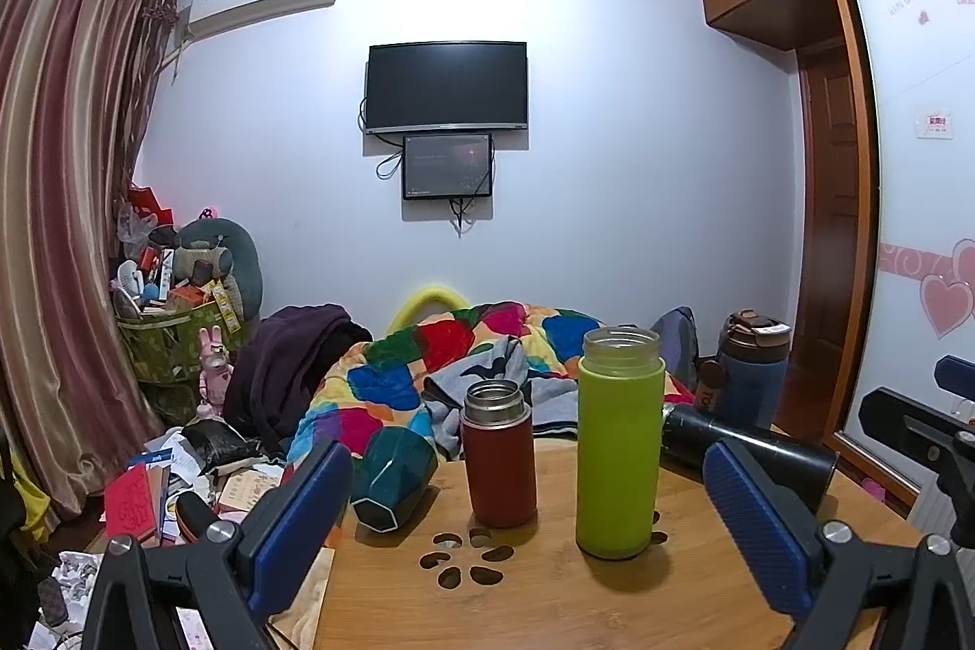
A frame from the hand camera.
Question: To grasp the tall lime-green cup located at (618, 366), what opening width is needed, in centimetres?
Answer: 5.9

